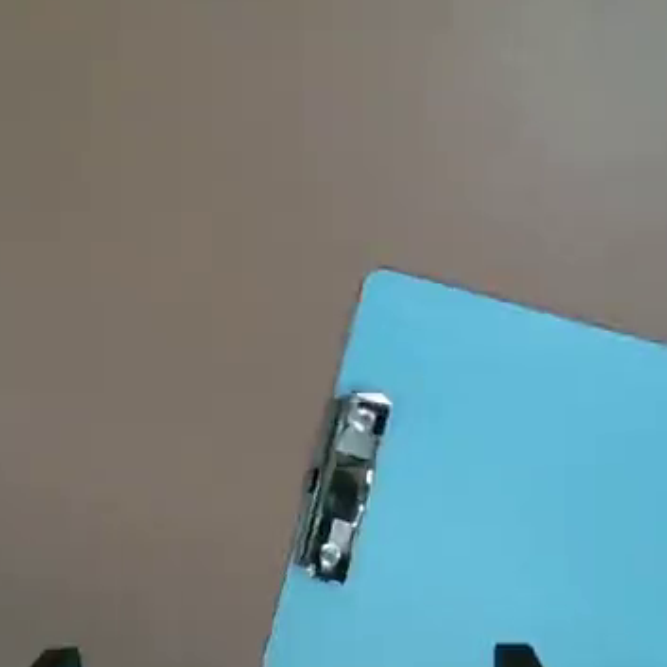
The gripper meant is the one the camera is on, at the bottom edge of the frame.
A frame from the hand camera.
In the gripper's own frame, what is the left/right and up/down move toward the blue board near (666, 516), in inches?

Shift 7.1 inches to the right and 1.3 inches down.

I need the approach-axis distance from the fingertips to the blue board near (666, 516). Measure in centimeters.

22.2 centimeters or so.

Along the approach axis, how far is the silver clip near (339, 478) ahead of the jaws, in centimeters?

21.6 centimeters more.

